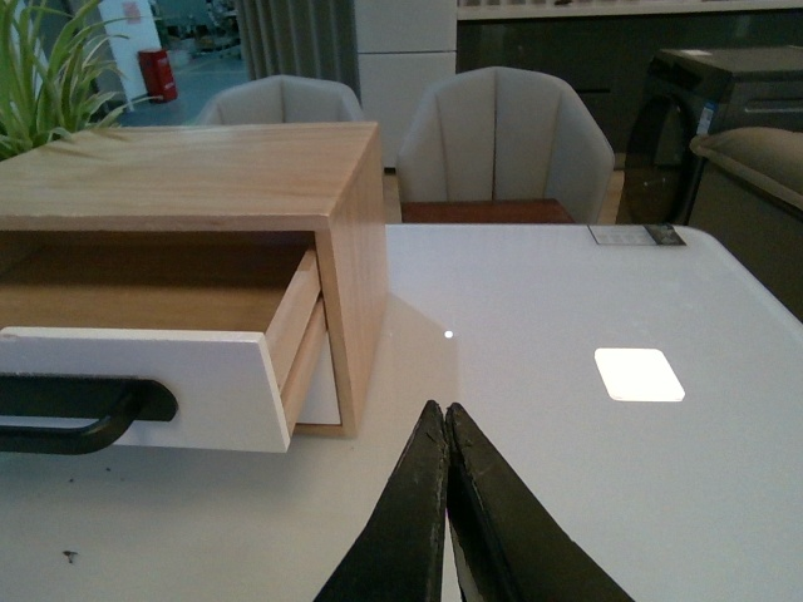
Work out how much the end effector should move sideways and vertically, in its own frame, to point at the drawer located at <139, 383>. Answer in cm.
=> left 14.2, down 9.1
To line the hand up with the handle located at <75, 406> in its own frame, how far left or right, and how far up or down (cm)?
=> left 18.0, down 10.7
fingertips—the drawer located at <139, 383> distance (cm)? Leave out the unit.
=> 21.0
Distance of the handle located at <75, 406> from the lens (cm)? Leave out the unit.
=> 26.1
